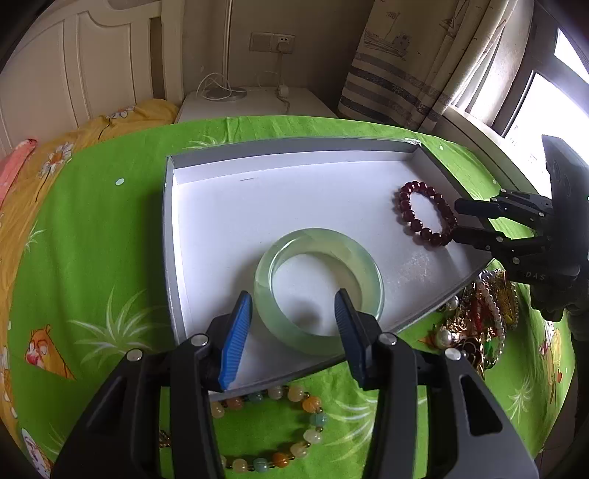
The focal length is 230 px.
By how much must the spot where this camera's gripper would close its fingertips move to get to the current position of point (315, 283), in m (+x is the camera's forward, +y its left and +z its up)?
(0.009, -0.014, 0.010)

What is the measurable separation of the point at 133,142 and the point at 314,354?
0.983 ft

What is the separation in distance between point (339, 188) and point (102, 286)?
0.692ft

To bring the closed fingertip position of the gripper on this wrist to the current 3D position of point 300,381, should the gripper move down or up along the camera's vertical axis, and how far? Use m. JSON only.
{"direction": "down", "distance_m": 0.042}

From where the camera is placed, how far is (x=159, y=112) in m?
0.57

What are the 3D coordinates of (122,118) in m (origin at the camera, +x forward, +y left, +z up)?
(0.518, 0.580, 0.423)

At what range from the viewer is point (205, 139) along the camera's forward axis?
0.23 metres

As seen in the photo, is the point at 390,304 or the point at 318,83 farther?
the point at 318,83

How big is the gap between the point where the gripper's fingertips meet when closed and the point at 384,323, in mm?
63

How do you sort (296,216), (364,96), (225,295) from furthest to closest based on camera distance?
(364,96)
(296,216)
(225,295)

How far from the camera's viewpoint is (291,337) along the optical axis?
108mm

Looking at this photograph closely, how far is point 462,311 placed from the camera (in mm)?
142

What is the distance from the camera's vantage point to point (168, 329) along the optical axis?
11.4 cm

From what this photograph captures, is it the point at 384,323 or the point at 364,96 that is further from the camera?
the point at 364,96

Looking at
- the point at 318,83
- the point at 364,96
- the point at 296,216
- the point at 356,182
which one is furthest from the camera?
the point at 318,83

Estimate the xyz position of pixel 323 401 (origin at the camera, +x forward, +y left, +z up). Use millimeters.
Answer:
(103, -17, -88)

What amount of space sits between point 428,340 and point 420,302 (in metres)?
0.03

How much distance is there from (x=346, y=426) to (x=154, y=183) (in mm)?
241

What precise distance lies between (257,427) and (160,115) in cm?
81.4

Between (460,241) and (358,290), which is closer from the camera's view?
(358,290)

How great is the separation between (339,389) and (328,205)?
0.449 feet

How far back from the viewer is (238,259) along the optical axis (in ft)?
0.47

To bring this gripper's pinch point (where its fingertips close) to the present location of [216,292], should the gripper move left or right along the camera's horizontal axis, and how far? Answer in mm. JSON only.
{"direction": "left", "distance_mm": 46}

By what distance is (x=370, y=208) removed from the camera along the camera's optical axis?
0.623 ft

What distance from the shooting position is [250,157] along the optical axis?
7.22 inches

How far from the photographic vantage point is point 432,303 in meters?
0.14

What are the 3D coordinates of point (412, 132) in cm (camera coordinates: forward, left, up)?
(33.3, -21.3, 19.7)
